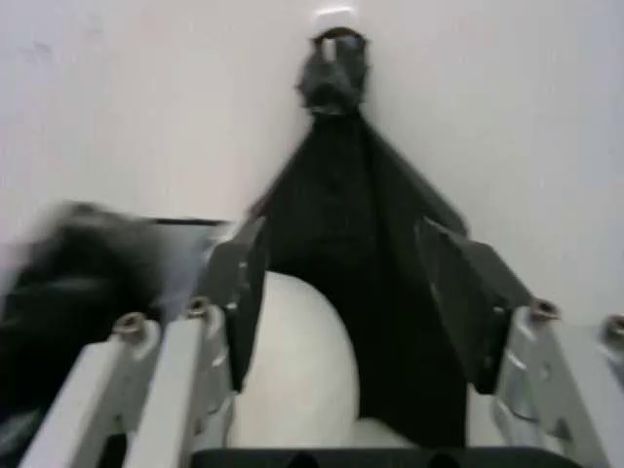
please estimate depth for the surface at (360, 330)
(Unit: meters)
0.433 meters
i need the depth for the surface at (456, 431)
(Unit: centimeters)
39.7 centimeters
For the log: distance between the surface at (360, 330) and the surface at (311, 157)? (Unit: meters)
0.187 meters
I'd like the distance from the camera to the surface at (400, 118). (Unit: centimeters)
36.9 centimeters
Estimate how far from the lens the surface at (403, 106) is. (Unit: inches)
14.4 inches
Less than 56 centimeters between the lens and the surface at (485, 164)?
yes
